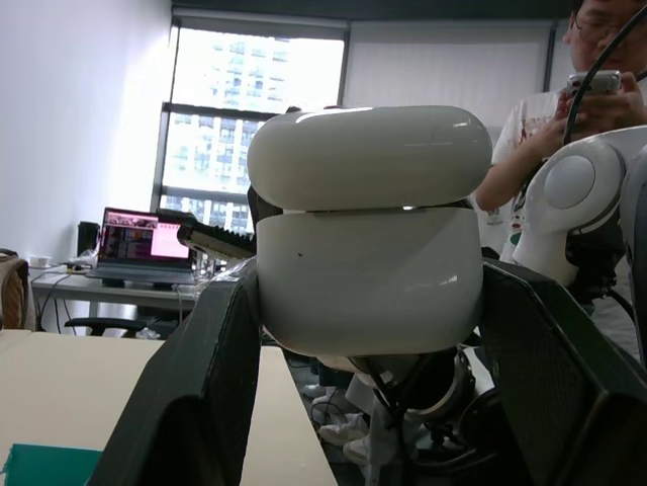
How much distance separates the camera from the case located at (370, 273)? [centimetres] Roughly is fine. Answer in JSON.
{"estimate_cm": 9}
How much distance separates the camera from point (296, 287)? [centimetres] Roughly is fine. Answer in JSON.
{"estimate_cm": 9}
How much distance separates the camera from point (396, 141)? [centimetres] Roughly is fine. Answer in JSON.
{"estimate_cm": 8}
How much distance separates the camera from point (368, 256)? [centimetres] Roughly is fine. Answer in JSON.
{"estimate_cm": 9}
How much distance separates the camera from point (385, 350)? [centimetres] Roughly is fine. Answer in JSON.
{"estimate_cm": 9}
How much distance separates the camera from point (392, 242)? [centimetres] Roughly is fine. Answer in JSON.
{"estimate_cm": 9}
